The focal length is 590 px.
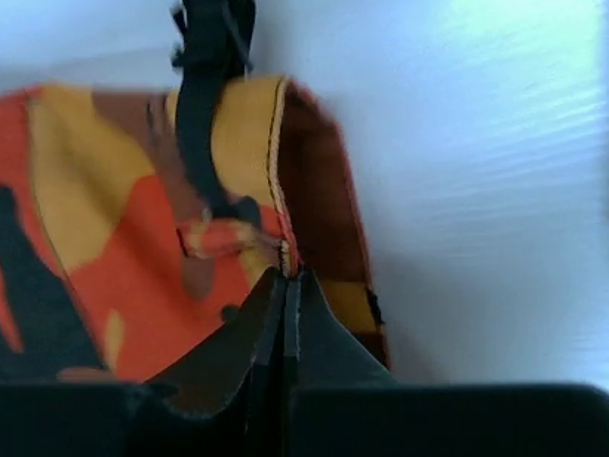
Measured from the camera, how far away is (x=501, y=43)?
0.515 ft

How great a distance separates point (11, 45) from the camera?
0.226 metres

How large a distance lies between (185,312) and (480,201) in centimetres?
9.3

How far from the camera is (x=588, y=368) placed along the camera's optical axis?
0.556ft

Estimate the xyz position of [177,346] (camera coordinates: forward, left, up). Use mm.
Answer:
(179, 38, -35)

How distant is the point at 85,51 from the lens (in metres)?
0.213

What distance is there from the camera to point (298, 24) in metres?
0.178

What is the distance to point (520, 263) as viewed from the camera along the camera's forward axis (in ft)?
0.556

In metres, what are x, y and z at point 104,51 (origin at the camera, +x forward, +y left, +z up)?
(0.209, 0.072, 0.064)

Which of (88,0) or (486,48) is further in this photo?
(88,0)

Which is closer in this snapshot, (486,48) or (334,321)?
(334,321)

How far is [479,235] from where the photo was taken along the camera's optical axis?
0.172 m

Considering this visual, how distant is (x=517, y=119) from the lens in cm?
16.0

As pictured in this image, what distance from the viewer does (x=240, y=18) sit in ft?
0.534

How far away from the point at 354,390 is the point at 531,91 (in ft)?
0.474

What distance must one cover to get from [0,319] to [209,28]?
12.7cm

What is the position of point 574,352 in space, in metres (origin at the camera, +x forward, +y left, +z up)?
(0.170, -0.079, -0.036)

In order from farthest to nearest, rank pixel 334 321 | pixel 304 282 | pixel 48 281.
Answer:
pixel 48 281 → pixel 304 282 → pixel 334 321

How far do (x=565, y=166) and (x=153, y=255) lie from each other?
12.2 centimetres

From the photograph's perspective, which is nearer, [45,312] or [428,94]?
[428,94]

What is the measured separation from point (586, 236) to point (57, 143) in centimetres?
16.1

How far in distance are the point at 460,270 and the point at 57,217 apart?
0.415 feet

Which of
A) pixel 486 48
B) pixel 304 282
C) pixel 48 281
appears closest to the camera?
pixel 304 282
